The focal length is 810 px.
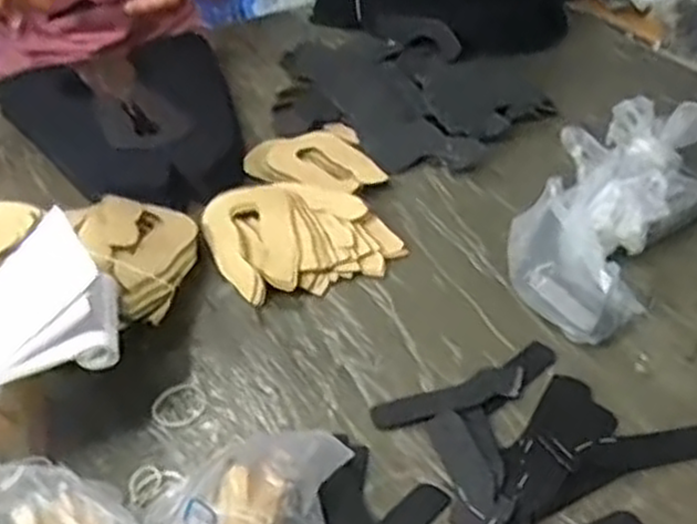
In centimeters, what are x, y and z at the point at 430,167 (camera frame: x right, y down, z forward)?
(8.9, -10.0, 86.4)

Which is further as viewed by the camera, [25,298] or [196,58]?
[196,58]

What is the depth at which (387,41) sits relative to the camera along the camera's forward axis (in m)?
1.08

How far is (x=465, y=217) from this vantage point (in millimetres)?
798

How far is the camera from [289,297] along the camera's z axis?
2.391 ft

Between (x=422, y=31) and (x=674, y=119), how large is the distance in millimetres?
383

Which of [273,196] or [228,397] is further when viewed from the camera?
[273,196]

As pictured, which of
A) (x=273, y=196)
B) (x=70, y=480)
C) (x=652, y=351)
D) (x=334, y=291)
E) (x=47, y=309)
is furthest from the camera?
(x=273, y=196)

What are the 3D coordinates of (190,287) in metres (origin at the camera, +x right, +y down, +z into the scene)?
(-0.140, 0.024, 0.749)

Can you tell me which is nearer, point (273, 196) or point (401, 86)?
point (273, 196)

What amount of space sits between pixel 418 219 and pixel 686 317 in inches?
10.80

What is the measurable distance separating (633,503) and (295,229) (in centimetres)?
39.8

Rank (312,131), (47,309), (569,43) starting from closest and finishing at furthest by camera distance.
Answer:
(47,309) → (312,131) → (569,43)

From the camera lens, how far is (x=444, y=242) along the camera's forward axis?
0.77m

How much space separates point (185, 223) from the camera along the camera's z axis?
0.76 m

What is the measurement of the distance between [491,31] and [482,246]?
0.40 meters

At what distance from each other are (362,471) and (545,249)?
269mm

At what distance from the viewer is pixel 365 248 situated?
75.8cm

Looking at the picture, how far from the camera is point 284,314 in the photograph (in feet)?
2.35

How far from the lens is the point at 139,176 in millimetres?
839

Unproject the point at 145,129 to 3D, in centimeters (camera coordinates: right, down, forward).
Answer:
(-21.5, -14.1, 91.0)

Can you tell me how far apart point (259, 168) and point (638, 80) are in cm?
47.7

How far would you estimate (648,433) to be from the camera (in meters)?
0.56
